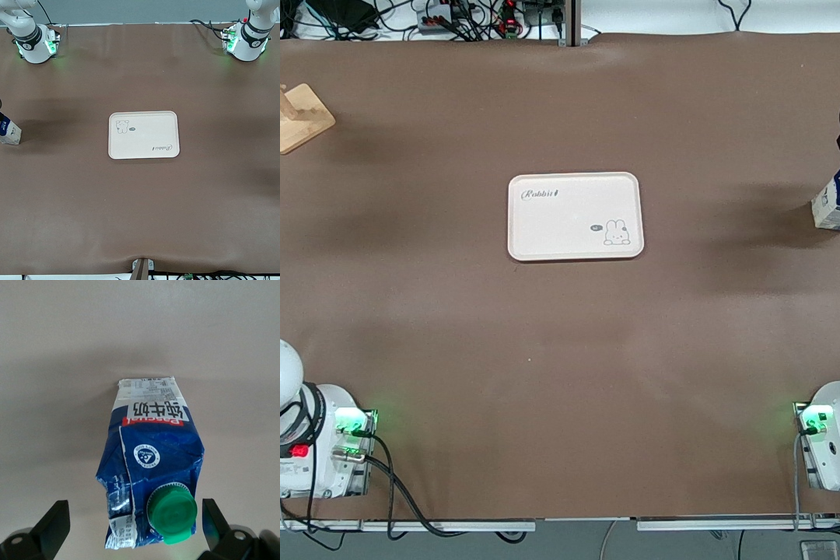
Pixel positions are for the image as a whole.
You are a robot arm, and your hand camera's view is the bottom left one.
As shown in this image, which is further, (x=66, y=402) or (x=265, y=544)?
(x=66, y=402)

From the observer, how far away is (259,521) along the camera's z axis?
1.390ft

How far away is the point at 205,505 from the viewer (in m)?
0.136

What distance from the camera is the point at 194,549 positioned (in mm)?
450

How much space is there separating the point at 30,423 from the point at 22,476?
0.322 ft

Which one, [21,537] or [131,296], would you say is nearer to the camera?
[21,537]

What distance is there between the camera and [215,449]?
14.00 inches

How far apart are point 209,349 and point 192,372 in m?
0.037

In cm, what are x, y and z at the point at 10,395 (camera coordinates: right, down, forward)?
(-17.6, -3.3, 31.5)

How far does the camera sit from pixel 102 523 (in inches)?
16.34

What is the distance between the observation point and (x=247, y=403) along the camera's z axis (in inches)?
12.78

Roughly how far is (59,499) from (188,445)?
0.316 m

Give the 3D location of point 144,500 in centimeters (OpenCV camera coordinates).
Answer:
(0.3, 4.8, 13.6)

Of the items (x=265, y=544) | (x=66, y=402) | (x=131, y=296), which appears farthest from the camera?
(x=66, y=402)

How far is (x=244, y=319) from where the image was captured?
279 mm

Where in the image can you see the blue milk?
(152, 454)

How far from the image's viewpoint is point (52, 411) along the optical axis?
326mm

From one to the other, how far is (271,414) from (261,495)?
161 millimetres
